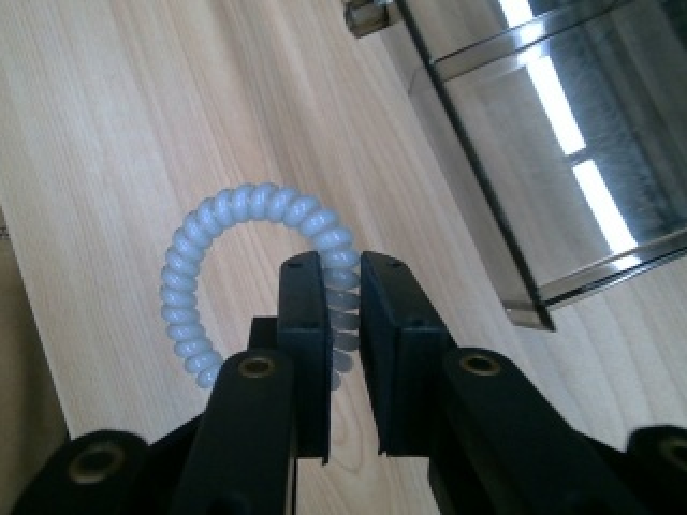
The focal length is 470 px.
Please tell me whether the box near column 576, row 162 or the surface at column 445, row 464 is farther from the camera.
It would be the box near column 576, row 162.
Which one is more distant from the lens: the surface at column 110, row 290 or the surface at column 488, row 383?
The surface at column 110, row 290 is farther.
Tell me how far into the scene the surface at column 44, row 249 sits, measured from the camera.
It's 8.2 in away.
